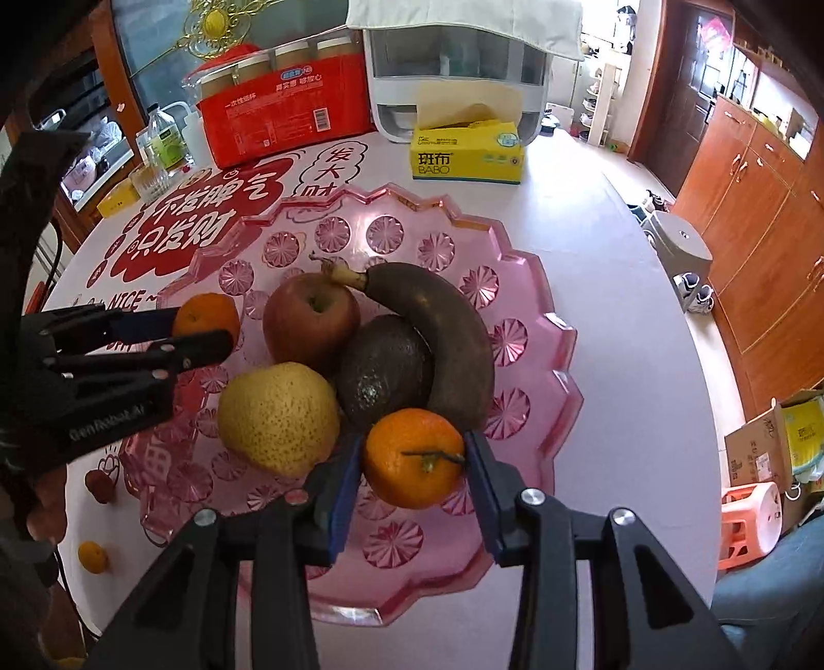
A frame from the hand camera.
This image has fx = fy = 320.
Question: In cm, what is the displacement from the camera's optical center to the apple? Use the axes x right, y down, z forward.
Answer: -5.7, -2.3, 17.3

